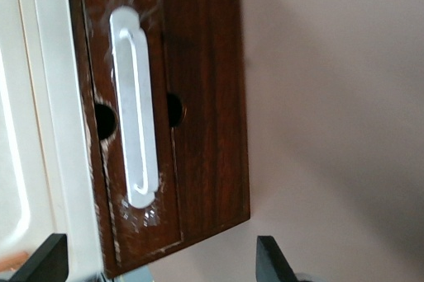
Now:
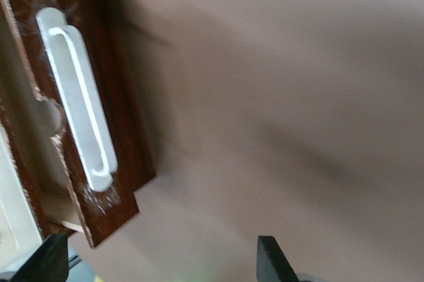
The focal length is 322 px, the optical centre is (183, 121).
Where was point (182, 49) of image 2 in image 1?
[330, 72]
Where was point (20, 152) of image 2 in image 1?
[101, 160]
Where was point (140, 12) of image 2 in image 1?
[281, 15]
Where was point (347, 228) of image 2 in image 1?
out of view
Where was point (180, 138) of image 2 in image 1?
[295, 184]
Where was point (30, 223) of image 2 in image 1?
[94, 243]
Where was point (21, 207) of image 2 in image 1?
[88, 223]
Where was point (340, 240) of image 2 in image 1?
out of view
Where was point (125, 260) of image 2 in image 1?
out of view
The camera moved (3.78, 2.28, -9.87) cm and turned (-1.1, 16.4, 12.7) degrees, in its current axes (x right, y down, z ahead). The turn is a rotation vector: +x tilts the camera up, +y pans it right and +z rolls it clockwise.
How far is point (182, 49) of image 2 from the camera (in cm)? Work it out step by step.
Match in image 1: (330, 72)
Lens distortion: small
Without the rotation = (330, 72) rotated by (1.1, -16.4, -12.7) degrees = (217, 51)
Shift in x = 217 - 182 = 35 px
Pixels from centre = 217 - 183 = 34 px
Depth = (focal length * move right - pixels from centre * move ahead) / shift = (322 * 3.78 - 34 * (-9.87)) / 35 = (1217.16 - (-335.58)) / 35 = 1552.74 / 35 = 44.4 cm
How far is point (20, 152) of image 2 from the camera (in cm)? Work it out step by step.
Match in image 1: (101, 160)
Lens distortion: small
Without the rotation = (101, 160) rotated by (1.1, -16.4, -12.7) degrees = (5, 188)
Shift in y = 188 - 152 = 36 px
Pixels from centre = 188 - 121 = 67 px
Depth = (focal length * move down - pixels from centre * move ahead) / shift = (322 * 2.28 - 67 * (-9.87)) / 36 = (734.16 - (-661.29)) / 36 = 1395.45 / 36 = 38.8 cm
